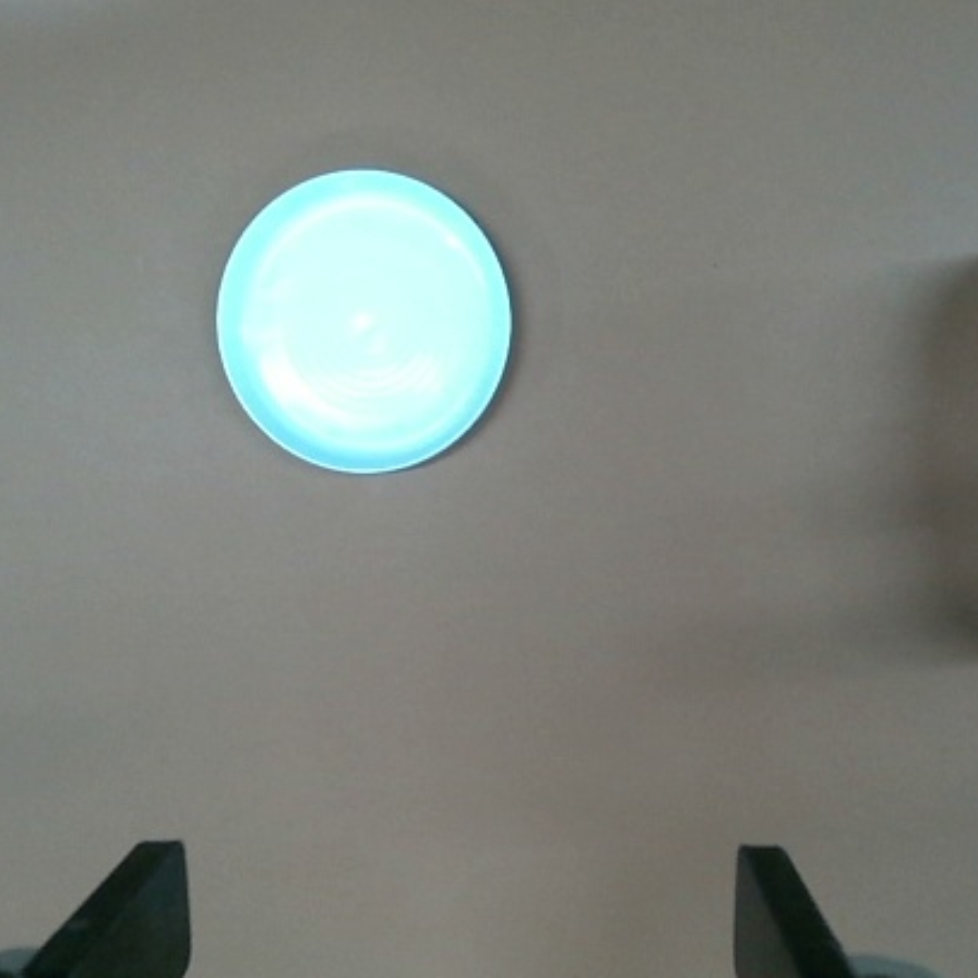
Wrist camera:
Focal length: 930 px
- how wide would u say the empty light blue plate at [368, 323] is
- 0.186 meters, roughly.
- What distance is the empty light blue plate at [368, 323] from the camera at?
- The camera is 0.591 meters from the empty light blue plate at [368, 323].
